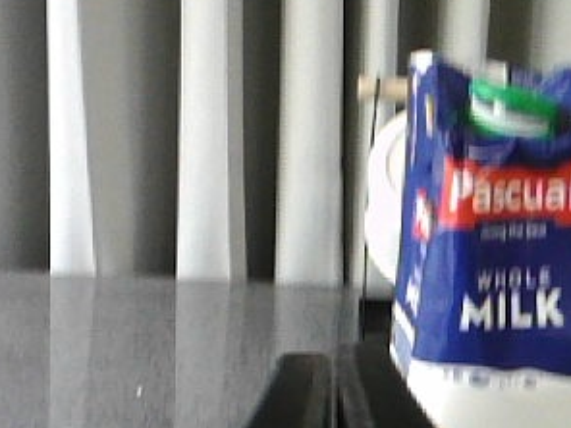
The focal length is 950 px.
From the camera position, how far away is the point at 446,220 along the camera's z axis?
0.958ft

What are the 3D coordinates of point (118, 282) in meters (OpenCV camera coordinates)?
(-0.134, 0.055, 0.782)

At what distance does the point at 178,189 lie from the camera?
82.1 centimetres

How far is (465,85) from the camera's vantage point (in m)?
0.319

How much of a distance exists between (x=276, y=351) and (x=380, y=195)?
149 millimetres

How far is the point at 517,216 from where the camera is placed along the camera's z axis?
0.298 m

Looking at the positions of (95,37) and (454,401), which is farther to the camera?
(95,37)

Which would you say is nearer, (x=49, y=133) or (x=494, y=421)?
(x=494, y=421)

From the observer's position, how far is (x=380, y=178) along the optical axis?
53.8 cm

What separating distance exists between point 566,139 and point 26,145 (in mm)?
613

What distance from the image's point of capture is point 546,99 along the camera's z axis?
1.026 ft

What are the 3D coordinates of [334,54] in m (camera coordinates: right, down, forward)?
(0.039, -0.126, 0.745)

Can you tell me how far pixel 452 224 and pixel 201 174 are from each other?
0.503m

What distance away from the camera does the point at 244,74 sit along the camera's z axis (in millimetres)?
772

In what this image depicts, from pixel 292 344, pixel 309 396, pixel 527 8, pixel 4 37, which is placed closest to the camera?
pixel 309 396

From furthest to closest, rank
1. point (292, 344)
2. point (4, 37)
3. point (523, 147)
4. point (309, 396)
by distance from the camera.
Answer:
point (4, 37) > point (292, 344) > point (523, 147) > point (309, 396)

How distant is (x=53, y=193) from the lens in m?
0.799

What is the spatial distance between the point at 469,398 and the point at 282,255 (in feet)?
1.616

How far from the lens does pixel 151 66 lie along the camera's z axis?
31.30 inches

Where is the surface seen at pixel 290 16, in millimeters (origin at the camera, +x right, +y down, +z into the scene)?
(4, -156, 746)

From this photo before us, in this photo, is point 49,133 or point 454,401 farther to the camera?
point 49,133

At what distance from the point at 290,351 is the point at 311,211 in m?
0.173

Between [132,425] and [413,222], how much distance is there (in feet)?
0.803
